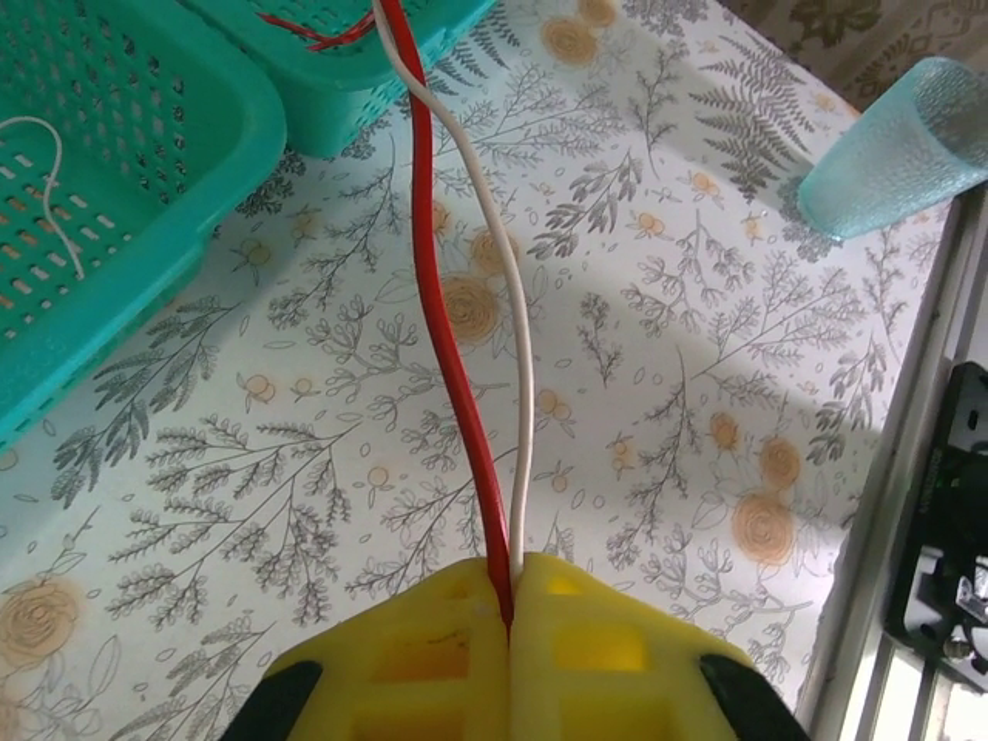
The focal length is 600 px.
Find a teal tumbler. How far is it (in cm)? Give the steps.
Position in the image: (914, 150)
Opposite edges: (863, 114), (942, 199)
Size in the image = √((942 - 863)² + (199 - 114)²) = 116 px
Actual size ≈ 6.7 cm
Depth = focal length × actual size / size in the image = 600 × 6.7 / 116 = 34.7 cm
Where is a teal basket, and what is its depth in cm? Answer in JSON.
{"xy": [165, 116], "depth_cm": 22.9}
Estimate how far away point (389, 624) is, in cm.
7.2
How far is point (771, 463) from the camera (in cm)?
34.2
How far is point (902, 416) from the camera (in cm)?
38.4
